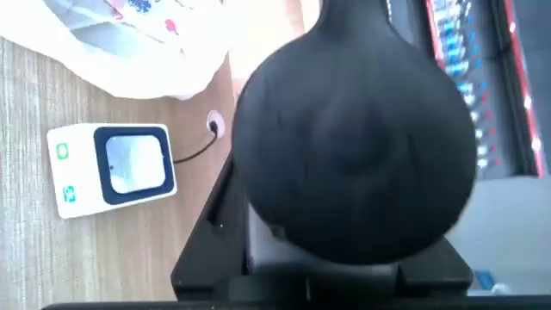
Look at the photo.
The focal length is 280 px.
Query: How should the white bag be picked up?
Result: Gently, by its edge.
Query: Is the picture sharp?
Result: No, it's rather blurry.
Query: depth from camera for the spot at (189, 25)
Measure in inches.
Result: 17.4
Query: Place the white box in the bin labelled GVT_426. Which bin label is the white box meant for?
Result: The white box goes in the bin labelled GVT_426.
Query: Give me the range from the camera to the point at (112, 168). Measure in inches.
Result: 11.8
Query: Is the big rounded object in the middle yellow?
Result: No, it's black.
